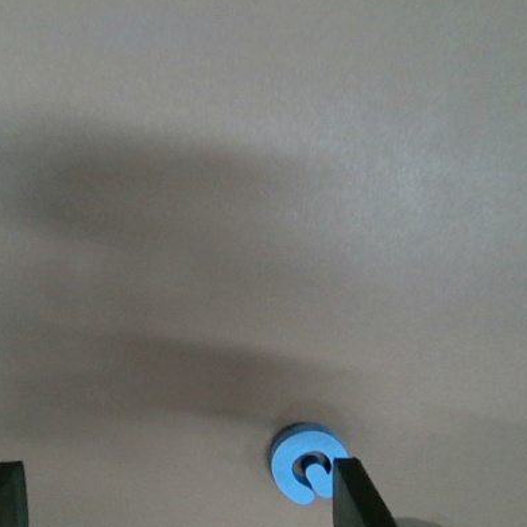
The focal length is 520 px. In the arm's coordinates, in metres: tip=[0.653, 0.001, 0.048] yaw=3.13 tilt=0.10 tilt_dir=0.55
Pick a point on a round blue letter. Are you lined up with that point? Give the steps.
Round blue letter: pixel (306, 464)
Spot straight below the gripper: (197, 401)
Error right in the image ≈ 0.044 m
Error up in the image ≈ -0.025 m
Image right, in the arm's axes = (cos(yaw), sin(yaw)) = (cos(3.13), sin(3.13)) = (-1.000, 0.012)
Image up, in the arm's axes = (-sin(yaw), cos(yaw)) = (-0.012, -1.000)
Move = error right × image right + error up × image up = 0.044 × (-1.000, 0.012) + (-0.025) × (-0.012, -1.000) = (-0.044, 0.026) m
New position = tip + move = (0.653, 0.001) + (-0.044, 0.026) = (0.609, 0.027) m
Distance to move = √((-0.044)² + 0.026²) = 0.051 m
Lined up (within 0.02 m)? 0.051 ≥ 0.02, so no
